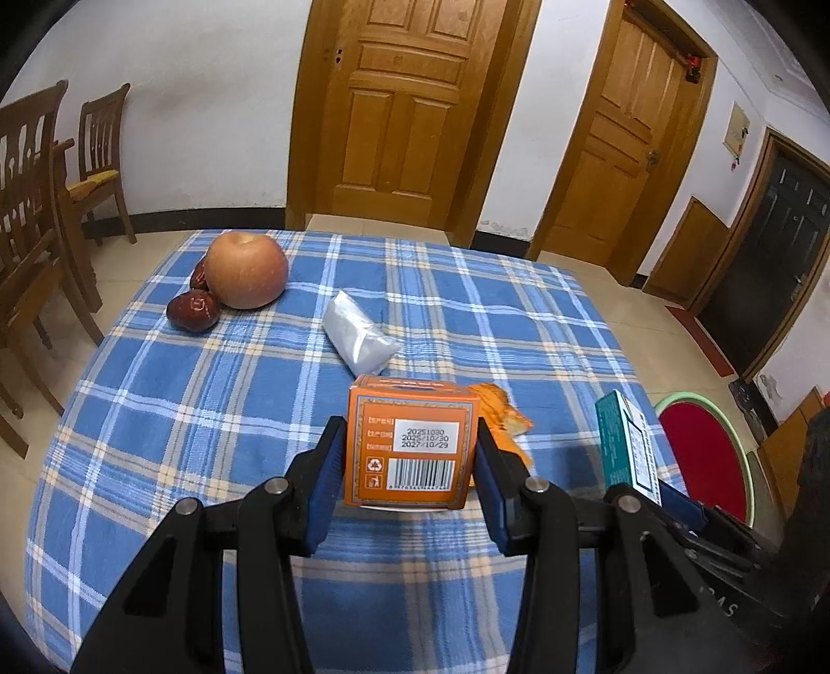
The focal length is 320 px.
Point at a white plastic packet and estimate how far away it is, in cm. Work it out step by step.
Location: (358, 337)
Edges: (339, 354), (370, 319)
Size in the image = √((370 − 339)² + (354 − 319)²) = 47 px
True size ≈ 3.3 cm
Distance from the camera = focal length × true size / size in the image = 320 × 3.3 / 47 = 22.5 cm
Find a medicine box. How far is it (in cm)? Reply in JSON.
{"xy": [625, 446], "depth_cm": 14.3}
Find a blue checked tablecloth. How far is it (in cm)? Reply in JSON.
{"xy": [208, 415], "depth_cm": 17.7}
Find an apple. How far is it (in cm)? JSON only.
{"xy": [247, 270], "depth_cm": 22.1}
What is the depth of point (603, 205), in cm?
169.3
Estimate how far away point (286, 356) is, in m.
0.23
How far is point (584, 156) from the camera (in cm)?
145.6
